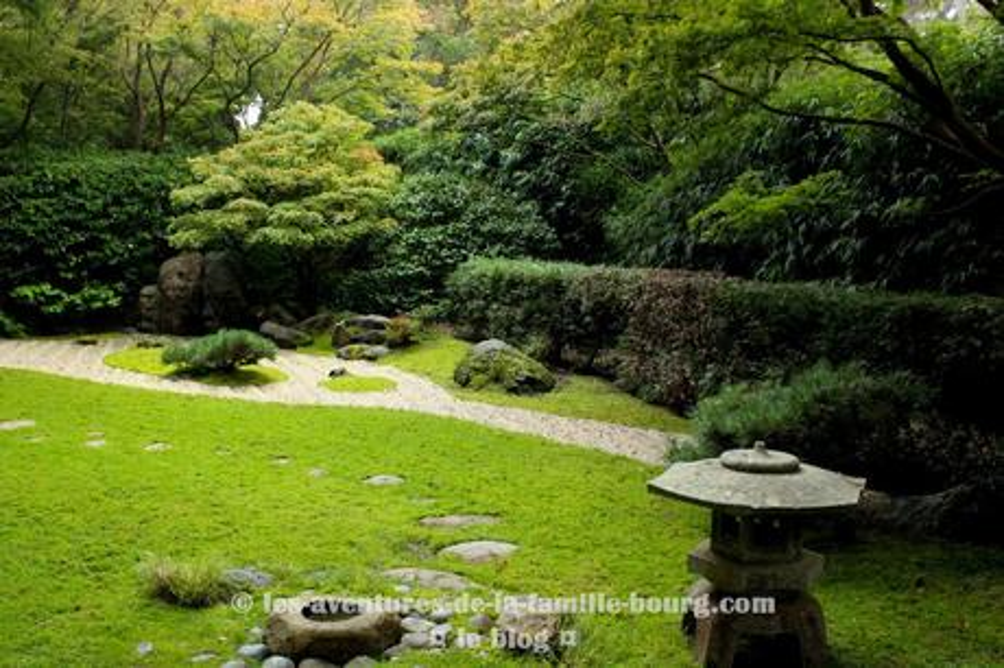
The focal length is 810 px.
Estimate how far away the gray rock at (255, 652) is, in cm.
369.9
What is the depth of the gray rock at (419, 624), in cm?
399.4
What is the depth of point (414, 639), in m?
3.86
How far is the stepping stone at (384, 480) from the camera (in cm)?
666.4
